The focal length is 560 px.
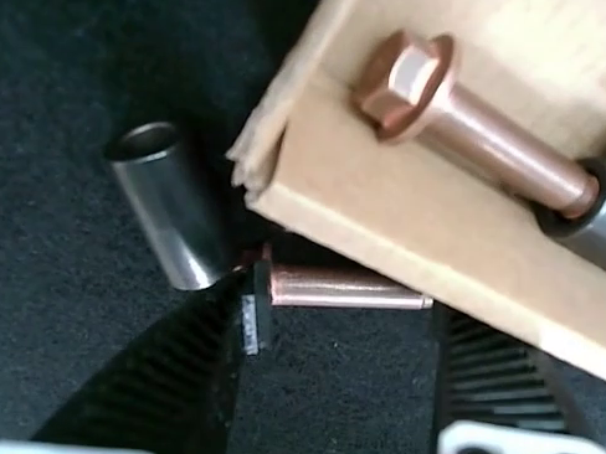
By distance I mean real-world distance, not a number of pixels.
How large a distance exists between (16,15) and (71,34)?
1.2cm

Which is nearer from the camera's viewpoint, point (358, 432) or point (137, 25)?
point (137, 25)

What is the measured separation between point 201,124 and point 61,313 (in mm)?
73

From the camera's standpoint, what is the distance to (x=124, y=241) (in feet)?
0.486

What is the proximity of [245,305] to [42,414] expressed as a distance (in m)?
0.111

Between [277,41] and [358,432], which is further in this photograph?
[358,432]

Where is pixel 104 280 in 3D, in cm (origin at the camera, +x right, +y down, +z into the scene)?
(-5.4, 1.5, 15.6)

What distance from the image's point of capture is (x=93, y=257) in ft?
0.498

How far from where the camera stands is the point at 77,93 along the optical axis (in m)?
0.128

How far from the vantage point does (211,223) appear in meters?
0.135

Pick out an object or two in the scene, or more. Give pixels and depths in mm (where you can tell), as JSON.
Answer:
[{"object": "loose dark sleeve", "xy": [164, 204], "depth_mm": 129}, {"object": "copper bolt", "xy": [343, 285]}]

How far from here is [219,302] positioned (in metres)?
0.113

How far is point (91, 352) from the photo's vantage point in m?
0.170

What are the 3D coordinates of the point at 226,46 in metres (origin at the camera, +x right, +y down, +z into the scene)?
(-0.016, -0.038, 0.119)

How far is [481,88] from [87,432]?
0.343ft

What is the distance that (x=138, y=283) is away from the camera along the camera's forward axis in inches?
6.11

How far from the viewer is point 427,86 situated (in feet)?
0.351

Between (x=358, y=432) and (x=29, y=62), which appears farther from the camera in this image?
(x=358, y=432)
